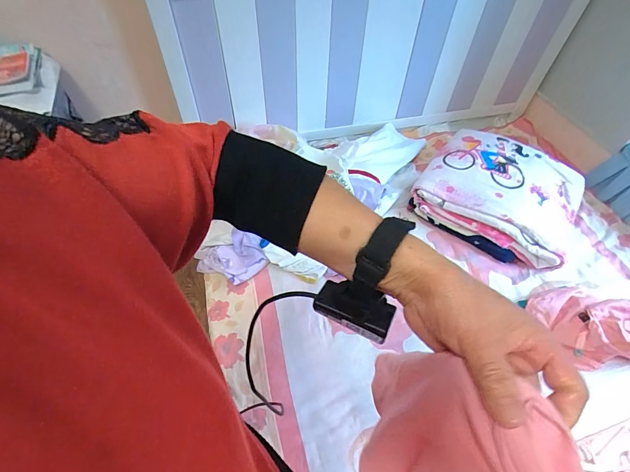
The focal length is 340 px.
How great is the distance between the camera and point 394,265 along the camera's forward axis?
10.33 inches

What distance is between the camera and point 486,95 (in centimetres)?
160.0

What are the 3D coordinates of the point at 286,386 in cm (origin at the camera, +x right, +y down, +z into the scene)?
(-7.4, 39.0, 88.3)

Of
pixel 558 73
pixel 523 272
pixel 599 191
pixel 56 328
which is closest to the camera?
pixel 56 328

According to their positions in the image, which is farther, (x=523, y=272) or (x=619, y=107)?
(x=619, y=107)

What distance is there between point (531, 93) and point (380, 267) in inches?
72.46

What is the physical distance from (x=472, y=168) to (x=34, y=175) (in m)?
1.31

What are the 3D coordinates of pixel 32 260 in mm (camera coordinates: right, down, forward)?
(-131, 11, 158)

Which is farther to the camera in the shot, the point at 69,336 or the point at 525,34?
the point at 525,34

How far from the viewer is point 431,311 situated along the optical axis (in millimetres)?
239

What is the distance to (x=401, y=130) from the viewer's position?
1.59 m

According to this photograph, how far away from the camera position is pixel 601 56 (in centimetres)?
152.7

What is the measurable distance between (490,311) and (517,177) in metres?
1.20

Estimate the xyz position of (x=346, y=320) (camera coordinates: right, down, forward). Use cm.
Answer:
(2.7, 7.4, 29.7)

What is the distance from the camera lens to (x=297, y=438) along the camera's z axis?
2.666 ft

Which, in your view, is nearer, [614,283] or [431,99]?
[614,283]

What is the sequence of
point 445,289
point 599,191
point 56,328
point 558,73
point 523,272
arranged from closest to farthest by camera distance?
1. point 56,328
2. point 445,289
3. point 523,272
4. point 599,191
5. point 558,73

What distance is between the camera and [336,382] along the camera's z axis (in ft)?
2.90

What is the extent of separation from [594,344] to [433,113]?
113.6 centimetres

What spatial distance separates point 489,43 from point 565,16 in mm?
320

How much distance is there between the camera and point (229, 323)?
972mm

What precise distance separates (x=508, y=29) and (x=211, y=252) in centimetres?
142.6

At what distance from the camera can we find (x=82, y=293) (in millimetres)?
170
